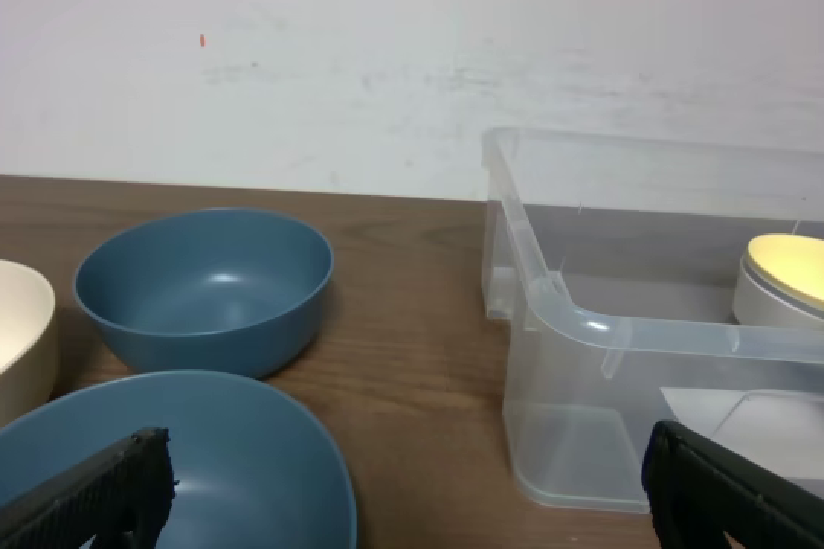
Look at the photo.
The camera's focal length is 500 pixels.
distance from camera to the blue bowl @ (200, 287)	40.4 cm
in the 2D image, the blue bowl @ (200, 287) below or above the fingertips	above
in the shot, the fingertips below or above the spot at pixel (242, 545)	above
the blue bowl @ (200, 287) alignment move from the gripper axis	left: 16.2 cm and down: 11.5 cm
